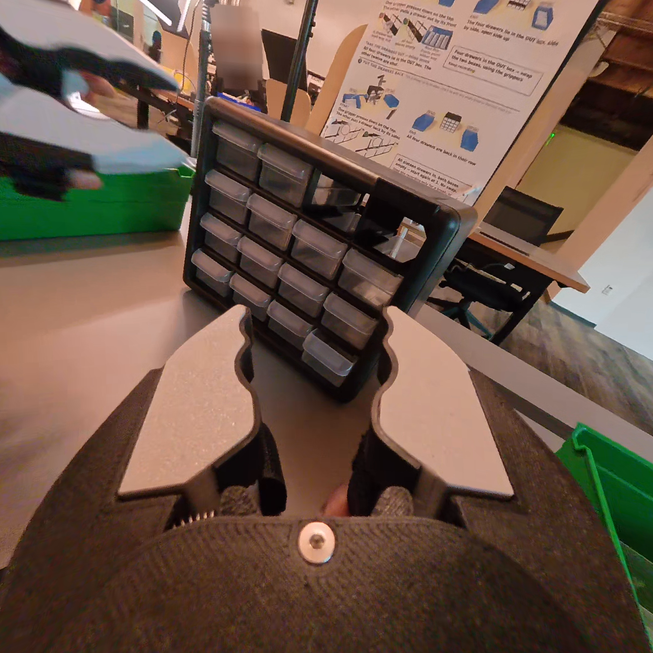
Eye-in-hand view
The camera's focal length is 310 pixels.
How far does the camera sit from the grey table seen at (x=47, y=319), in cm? ~28.4 cm
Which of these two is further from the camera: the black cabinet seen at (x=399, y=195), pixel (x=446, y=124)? pixel (x=446, y=124)
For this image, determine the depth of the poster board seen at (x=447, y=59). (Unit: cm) ~44.9 cm
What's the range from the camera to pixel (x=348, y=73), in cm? ~50.4 cm
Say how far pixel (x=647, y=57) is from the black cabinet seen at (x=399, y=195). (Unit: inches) ~284.7 in
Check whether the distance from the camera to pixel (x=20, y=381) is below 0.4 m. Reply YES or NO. YES
